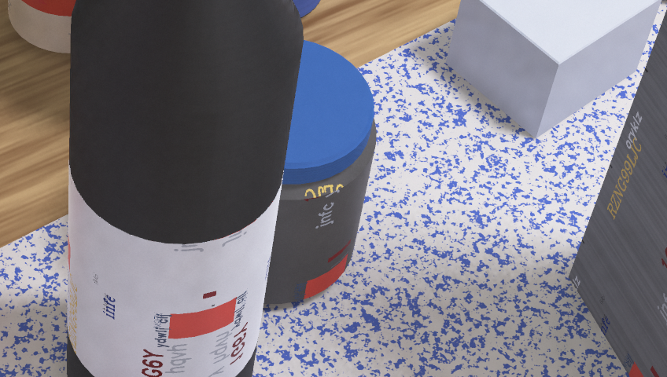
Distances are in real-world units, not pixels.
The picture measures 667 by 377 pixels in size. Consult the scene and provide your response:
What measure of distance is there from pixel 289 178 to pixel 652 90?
16.7 centimetres

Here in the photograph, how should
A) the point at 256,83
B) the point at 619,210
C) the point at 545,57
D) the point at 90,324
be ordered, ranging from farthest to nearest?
the point at 545,57, the point at 619,210, the point at 90,324, the point at 256,83

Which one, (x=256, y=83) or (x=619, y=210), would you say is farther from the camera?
(x=619, y=210)

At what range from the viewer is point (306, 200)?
828mm

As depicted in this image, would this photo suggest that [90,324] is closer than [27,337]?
Yes

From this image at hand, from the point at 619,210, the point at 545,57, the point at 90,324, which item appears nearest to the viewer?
the point at 90,324

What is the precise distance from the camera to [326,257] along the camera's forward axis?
87.3 centimetres

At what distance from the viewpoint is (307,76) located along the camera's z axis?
848 millimetres

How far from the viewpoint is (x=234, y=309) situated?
769 mm

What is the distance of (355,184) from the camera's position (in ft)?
2.766

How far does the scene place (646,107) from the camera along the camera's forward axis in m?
0.815

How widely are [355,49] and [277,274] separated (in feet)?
0.629

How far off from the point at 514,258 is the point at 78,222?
275 millimetres

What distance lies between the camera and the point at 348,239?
2.896ft

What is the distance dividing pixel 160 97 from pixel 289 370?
0.251 meters

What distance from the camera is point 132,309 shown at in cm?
75.5

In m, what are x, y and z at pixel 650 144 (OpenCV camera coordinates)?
(0.143, -0.020, 0.819)

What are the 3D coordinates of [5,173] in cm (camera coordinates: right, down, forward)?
(-16.8, -0.8, 92.8)

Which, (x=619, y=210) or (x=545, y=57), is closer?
(x=619, y=210)

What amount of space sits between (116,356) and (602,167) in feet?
1.047

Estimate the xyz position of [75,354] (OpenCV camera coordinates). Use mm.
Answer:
(-116, 75, 816)

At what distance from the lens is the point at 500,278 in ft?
3.026

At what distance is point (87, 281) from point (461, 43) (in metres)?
0.314
